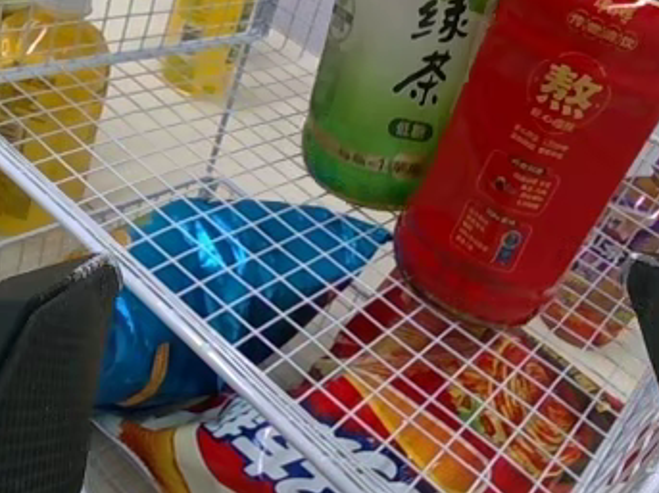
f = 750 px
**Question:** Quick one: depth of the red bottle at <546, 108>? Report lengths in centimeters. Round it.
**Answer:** 21

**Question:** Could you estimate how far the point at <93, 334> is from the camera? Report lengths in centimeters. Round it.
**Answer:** 9

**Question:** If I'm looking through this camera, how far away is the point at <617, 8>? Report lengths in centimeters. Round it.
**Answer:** 19

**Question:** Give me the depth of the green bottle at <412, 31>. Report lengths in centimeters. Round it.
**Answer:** 24

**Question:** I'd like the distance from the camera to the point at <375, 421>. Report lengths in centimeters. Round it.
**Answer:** 26

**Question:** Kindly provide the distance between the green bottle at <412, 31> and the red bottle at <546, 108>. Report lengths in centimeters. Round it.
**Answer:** 5

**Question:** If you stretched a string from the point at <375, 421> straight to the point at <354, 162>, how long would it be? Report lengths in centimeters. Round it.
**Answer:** 9

